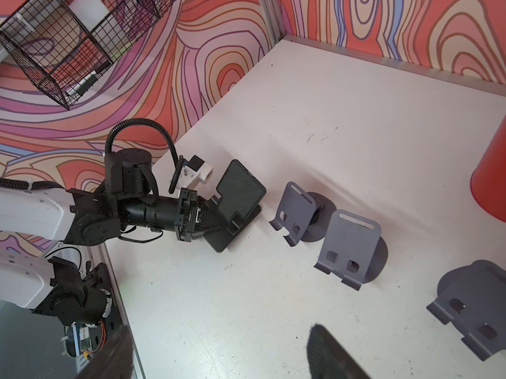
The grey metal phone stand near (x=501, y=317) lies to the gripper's right.
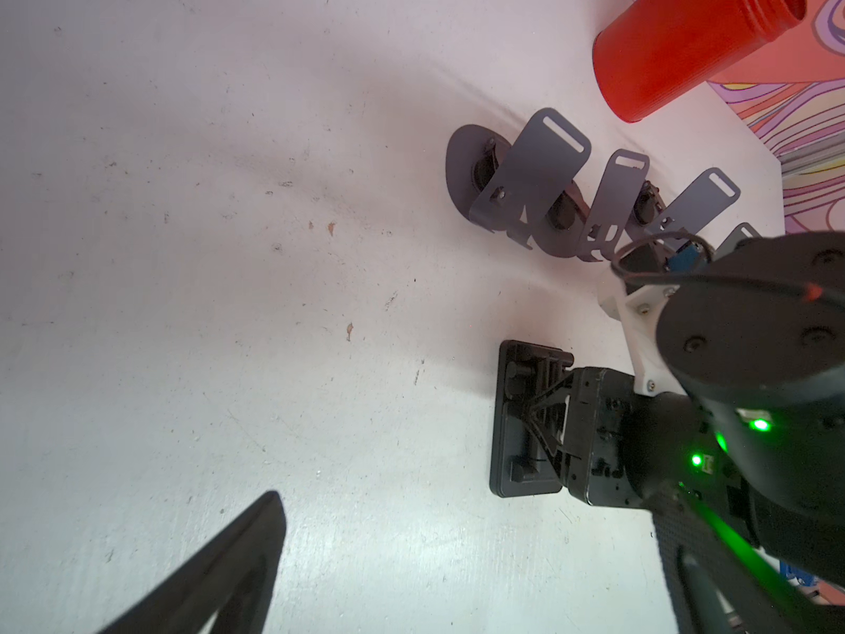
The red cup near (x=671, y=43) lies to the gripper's right.
